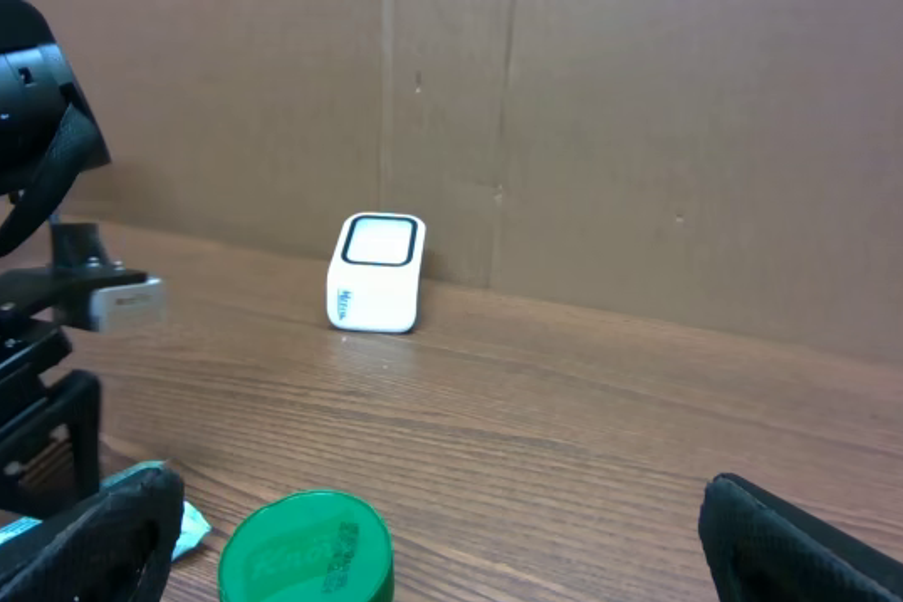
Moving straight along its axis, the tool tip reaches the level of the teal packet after 5.6 in.
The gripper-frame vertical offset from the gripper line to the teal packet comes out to 6.4 in down.
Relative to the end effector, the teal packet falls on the left.
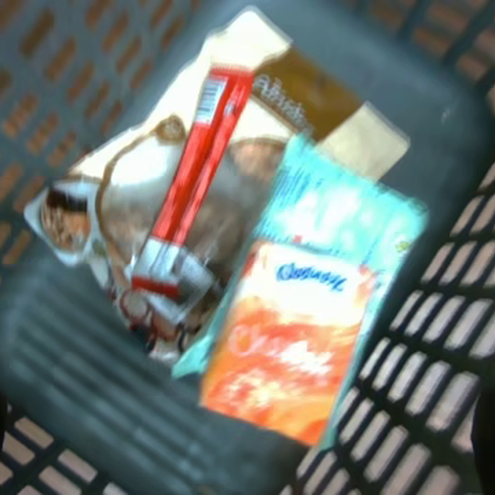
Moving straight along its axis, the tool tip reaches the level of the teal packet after 4.6 in.
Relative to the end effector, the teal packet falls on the right.
